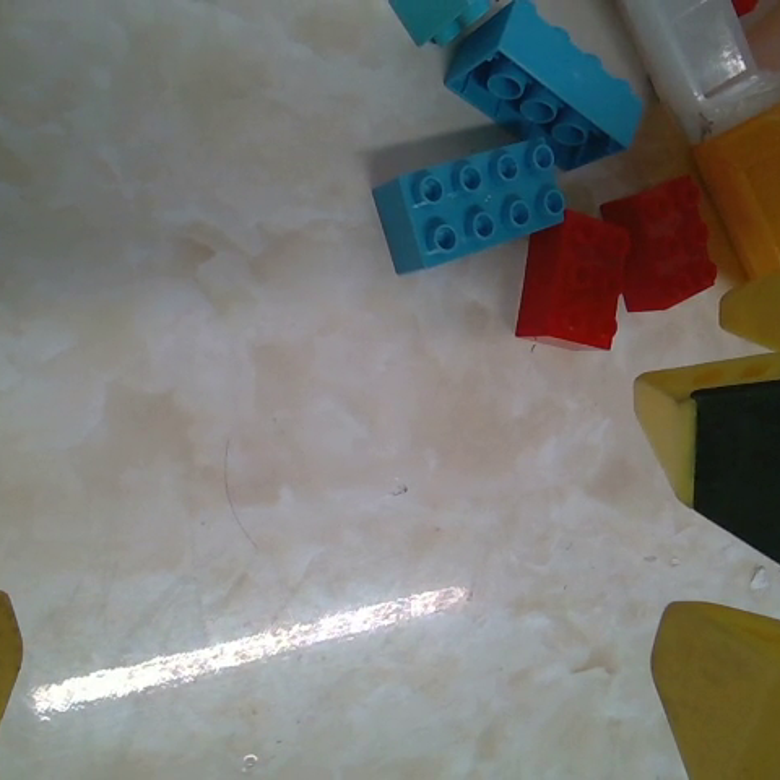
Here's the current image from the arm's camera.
Do you agree or disagree: the gripper isn't to the right of the red lego at pixel <576, 259> in the wrist camera image.
agree

If the blue brick at pixel <517, 69> were pushed to the left in the image, would it end up nearer the photo's centre?
yes

